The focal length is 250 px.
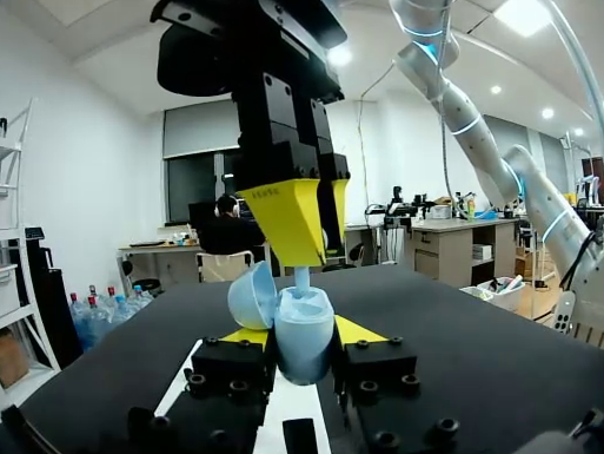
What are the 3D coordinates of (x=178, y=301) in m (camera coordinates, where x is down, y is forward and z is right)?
(0.178, 0.523, -0.296)

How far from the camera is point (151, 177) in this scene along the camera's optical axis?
283.2 cm

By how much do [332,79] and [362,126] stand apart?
323.4 cm

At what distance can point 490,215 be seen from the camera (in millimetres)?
1854

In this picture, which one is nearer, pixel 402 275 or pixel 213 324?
pixel 213 324

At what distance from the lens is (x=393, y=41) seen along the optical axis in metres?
1.682

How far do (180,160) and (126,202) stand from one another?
966mm

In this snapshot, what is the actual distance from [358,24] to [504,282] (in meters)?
2.340

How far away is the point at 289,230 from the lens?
91mm

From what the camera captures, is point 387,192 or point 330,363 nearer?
point 330,363

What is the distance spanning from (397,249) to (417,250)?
1.900ft

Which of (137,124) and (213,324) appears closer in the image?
(213,324)

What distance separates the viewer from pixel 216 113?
2.894 m

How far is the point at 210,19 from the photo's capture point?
69 millimetres

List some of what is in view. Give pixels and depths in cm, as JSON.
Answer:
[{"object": "open blue case", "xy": [303, 318], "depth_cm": 9.4}, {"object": "earbud", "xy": [302, 278], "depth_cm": 11.0}]

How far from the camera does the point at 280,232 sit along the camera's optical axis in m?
0.093

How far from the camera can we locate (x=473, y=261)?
5.655 ft

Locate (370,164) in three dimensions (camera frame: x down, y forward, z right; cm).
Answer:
(-79.1, 300.0, 86.7)
